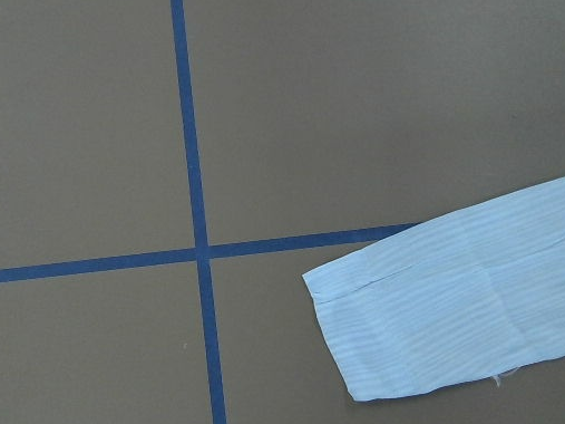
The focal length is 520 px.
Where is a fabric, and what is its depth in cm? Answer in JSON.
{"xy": [466, 297], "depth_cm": 38.5}
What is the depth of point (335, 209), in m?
0.398
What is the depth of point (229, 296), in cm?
38.9
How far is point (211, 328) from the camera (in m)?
0.386
